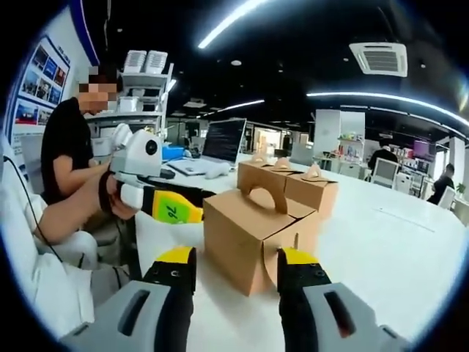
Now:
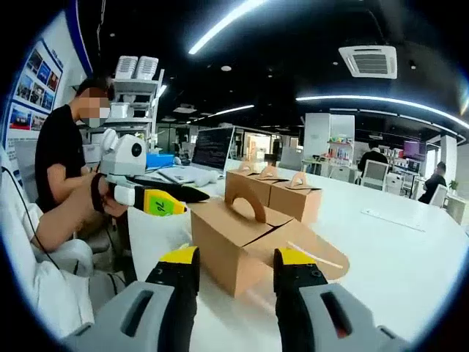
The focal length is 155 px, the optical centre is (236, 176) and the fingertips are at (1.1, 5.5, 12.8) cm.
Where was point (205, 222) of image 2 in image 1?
[221, 213]
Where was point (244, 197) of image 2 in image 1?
[263, 186]
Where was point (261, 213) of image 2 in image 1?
[283, 204]
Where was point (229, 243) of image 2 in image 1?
[247, 236]
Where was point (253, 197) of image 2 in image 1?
[273, 187]
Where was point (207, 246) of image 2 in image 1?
[220, 241]
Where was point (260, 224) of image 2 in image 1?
[281, 215]
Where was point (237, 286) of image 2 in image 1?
[253, 284]
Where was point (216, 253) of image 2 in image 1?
[229, 248]
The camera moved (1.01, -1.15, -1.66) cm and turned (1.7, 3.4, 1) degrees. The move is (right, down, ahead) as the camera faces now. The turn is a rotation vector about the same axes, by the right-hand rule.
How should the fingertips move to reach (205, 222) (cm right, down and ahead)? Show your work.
Match in image 1: (221, 213)
Lens distortion: small
Corrected for the turn = (221, 213) rotated by (-1.7, -3.4, -1) degrees = (212, 219)
Parallax in x = 212 - 205 = 7 px, too small to triangulate
Estimated depth ≈ 16.5 cm
Right of the camera ≈ -3.5 cm
Down from the camera ≈ 5.1 cm
From the fingertips = (right, down, depth) - fingertips = (-3.5, 5.1, 16.5) - (1.1, 5.5, 12.8) = (-4.6, -0.4, 3.7) cm
Between the fingers? no
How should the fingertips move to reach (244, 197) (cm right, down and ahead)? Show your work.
Match in image 1: (263, 186)
Lens distortion: small
Corrected for the turn = (263, 186) rotated by (-1.7, -3.4, -1) degrees = (254, 190)
Parallax in x = 254 - 244 = 10 px
Pixels from centre = 254 - 236 = 18 px
Depth = (focal length * move right - pixels from centre * move ahead) / parallax = (155 * 1.01 - 18 * (-1.66)) / 10 = (156.55 - (-29.88)) / 10 = 186.43 / 10 = 18.6 cm
Right of the camera = (x - centre x) * depth / focal length = (244 - 236) * 18.6 / 155 = 1.0 cm
Down from the camera = (y - centre y) * depth / focal length = (197 - 176) * 18.6 / 155 = 2.5 cm
From the fingertips = (right, down, depth) - fingertips = (1.0, 2.5, 18.6) - (1.1, 5.5, 12.8) = (-0.1, -3.0, 5.8) cm
Between the fingers? no
